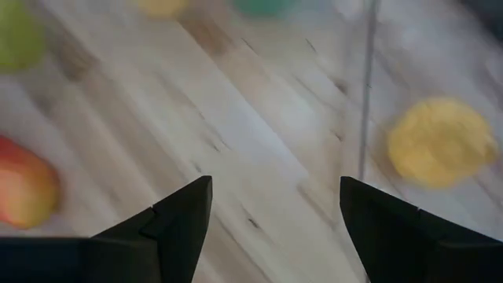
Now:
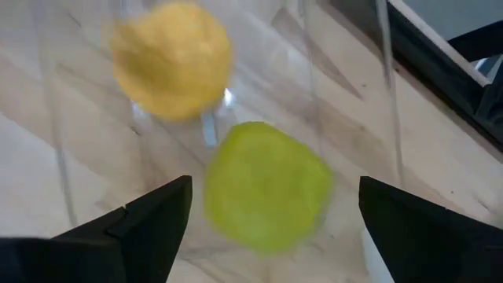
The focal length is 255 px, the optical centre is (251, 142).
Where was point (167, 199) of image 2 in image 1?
on the gripper
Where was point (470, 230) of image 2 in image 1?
on the gripper
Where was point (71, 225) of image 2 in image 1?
[273, 199]
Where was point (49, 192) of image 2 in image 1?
[264, 169]
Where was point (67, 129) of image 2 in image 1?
[290, 125]
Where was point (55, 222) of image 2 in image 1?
[262, 194]
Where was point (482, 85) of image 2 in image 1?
out of view
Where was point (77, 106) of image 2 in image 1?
[300, 110]
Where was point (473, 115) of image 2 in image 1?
out of view
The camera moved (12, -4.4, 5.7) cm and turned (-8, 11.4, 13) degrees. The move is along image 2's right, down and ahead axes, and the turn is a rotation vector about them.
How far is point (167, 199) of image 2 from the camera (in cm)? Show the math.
In image 1: it moves with the camera, so can't triangulate
Depth by eye ≈ 8.2 cm
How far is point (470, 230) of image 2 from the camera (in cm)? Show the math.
In image 1: it moves with the camera, so can't triangulate
Depth by eye ≈ 6.1 cm
